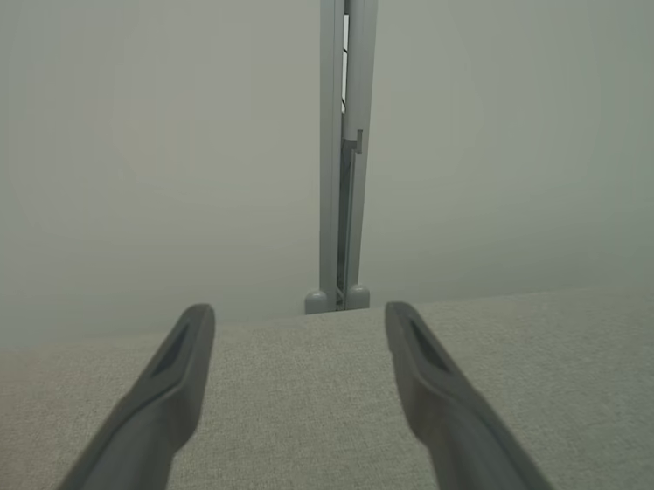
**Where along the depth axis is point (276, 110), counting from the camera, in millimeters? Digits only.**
607

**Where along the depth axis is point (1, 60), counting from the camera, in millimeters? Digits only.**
517

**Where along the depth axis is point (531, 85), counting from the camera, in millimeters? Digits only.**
665

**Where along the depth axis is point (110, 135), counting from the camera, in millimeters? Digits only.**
576

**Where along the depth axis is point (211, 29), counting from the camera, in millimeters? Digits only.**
554

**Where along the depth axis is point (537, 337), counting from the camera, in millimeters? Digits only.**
394

